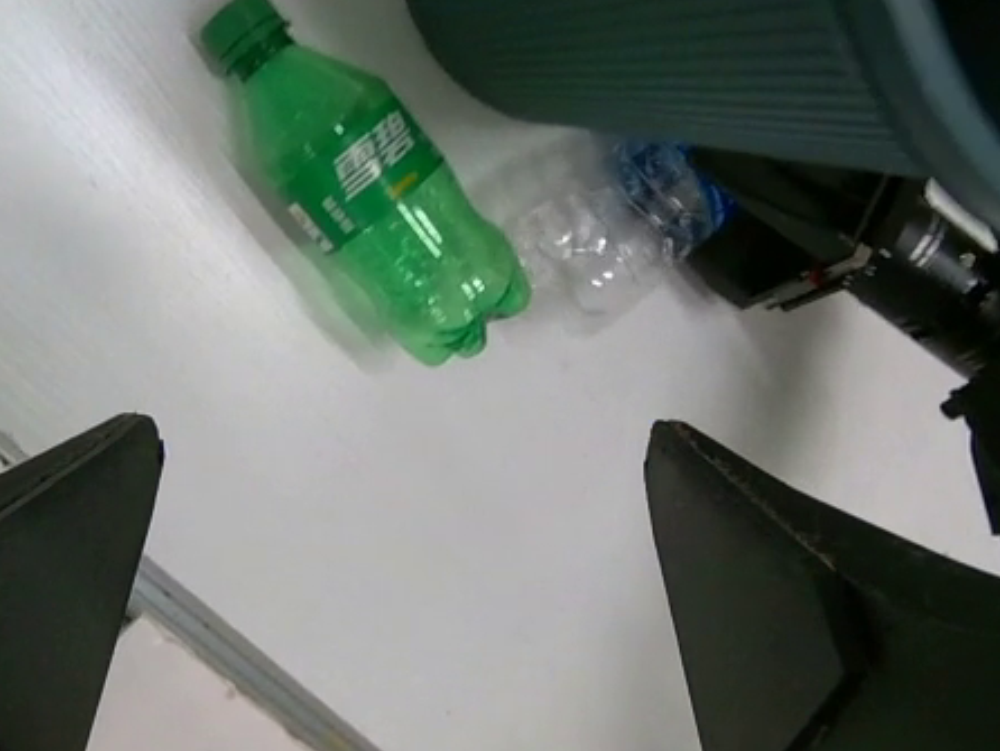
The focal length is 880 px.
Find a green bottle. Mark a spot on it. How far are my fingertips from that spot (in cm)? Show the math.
Where the fingertips would meet: pixel (397, 437), depth ≈ 14.9 cm
Green bottle: pixel (368, 189), depth ≈ 32.1 cm
Ahead = object depth - fingertip depth = 32.1 - 14.9 = 17.2 cm
Right of the fingertips ≈ -1.7 cm
Down from the fingertips ≈ -7.1 cm
Straight-line distance = √(ahead² + right² + down²) = √(17.2² + (-1.7)² + (-7.1)²) = 18.7 cm
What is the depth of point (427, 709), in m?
0.45
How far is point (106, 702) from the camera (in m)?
0.37
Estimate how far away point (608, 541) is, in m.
0.48
